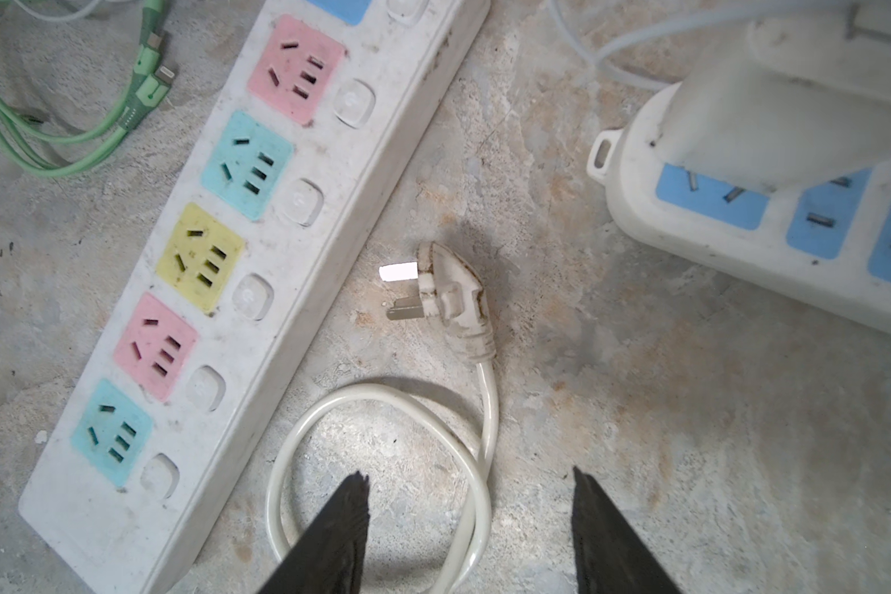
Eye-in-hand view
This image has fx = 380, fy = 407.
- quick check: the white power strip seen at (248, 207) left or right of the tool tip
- Left.
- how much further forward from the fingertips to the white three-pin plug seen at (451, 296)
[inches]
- 2.7 inches.
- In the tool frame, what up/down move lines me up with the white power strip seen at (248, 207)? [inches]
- 1.6 inches up.
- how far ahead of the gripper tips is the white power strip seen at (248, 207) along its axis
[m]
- 0.095 metres.
